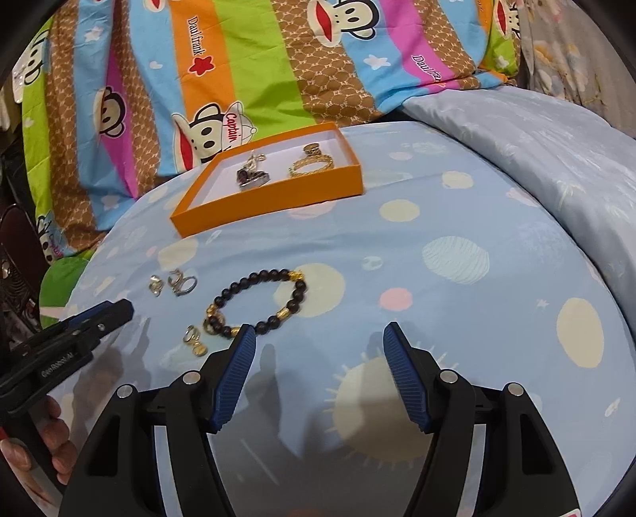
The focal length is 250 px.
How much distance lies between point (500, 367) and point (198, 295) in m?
0.22

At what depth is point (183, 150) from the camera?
48.5 cm

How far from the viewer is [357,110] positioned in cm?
43.0

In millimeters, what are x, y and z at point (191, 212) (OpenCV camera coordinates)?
(-134, -58, 229)

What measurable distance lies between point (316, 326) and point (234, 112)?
55.0cm

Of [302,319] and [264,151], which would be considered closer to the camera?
[302,319]

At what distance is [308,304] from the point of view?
0.510 ft

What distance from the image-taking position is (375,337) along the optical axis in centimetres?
13.0

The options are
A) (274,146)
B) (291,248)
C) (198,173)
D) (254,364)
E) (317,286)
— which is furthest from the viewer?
(198,173)

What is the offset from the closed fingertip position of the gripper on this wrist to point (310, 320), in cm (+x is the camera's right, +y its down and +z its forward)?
(-0.6, -0.4, 1.8)

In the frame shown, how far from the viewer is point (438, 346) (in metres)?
0.12

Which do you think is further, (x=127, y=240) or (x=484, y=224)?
(x=127, y=240)

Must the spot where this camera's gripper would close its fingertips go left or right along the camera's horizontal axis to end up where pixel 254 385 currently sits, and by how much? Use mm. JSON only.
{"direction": "left", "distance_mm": 38}

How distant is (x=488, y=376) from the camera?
3.81 inches

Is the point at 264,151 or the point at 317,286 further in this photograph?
the point at 264,151

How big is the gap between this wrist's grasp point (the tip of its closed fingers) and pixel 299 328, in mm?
20

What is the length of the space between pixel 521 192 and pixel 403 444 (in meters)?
0.26

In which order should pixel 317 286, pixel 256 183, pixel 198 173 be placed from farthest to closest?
pixel 198 173 > pixel 256 183 > pixel 317 286

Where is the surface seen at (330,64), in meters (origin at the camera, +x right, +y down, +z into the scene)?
(0.027, -0.474, 0.428)

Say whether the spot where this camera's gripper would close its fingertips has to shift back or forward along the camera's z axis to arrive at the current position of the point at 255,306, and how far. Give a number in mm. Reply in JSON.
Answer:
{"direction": "forward", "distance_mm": 34}

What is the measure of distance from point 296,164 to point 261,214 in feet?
0.36

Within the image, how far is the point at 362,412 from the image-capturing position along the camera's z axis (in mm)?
104

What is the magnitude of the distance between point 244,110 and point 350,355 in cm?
56.7

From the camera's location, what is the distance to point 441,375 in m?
0.07

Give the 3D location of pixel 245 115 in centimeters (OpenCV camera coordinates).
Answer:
(-17.1, -35.3, 47.3)

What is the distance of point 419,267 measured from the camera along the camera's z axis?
15.5 cm

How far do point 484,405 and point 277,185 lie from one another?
8.75 inches
